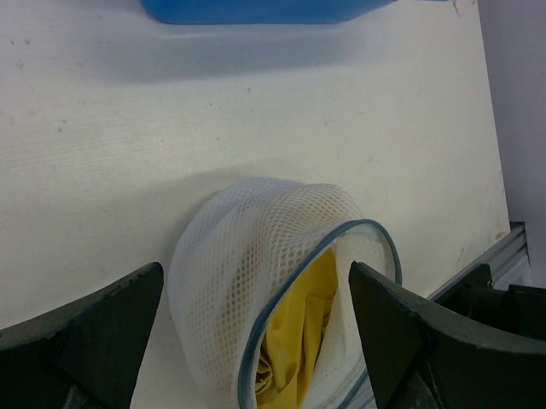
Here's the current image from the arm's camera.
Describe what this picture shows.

Two dark gripper fingers are on either side of a white mesh bag with a blue-grey rim and yellow fabric inside, on a pale surface with part of a blue object at the top.

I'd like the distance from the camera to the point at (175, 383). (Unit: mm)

266mm.

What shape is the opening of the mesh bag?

A long, narrow oval.

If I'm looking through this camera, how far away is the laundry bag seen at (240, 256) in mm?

199mm.

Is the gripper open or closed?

It is open.

